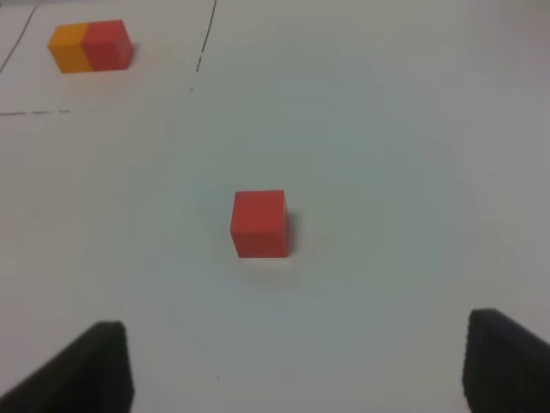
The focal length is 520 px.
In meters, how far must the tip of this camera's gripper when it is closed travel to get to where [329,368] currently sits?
0.253

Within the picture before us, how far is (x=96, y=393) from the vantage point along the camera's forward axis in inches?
3.95

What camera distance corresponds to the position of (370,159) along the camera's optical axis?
47.7 cm

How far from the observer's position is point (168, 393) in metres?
0.360

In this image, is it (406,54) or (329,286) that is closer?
(329,286)

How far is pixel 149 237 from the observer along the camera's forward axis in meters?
0.449

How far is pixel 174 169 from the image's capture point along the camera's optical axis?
49.9 cm

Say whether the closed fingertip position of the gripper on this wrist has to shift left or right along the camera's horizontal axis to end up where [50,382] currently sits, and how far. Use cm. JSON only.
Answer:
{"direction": "left", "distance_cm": 4.3}

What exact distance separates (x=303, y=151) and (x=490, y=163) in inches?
6.52

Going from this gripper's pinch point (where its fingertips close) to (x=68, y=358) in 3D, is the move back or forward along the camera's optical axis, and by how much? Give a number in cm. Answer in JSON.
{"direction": "back", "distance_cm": 2.2}

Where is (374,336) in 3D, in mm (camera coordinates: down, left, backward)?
(90, -72, -369)

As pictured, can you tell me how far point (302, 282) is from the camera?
1.323 feet

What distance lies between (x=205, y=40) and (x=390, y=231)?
354mm

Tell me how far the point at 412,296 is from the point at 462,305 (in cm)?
3.5

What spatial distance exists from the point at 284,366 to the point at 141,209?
0.200 m

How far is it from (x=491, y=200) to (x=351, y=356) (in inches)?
7.13

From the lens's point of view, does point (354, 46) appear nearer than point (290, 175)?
No

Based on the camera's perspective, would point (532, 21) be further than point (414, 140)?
Yes

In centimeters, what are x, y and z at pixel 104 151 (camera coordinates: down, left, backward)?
(-5.8, 17.0, -52.5)

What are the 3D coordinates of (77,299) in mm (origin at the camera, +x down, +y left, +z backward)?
(72, 156, -417)

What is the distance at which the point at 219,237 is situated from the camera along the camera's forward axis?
1.445 feet

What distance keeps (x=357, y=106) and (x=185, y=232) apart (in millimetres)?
218

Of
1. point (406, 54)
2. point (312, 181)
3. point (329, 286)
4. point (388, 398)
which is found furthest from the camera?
point (406, 54)

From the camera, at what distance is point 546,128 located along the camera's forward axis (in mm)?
474

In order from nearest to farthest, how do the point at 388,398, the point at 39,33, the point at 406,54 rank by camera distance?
the point at 388,398
the point at 406,54
the point at 39,33

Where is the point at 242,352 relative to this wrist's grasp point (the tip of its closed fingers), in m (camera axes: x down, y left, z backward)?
(0.071, 0.026, -0.253)

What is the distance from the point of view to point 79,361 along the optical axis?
0.096m
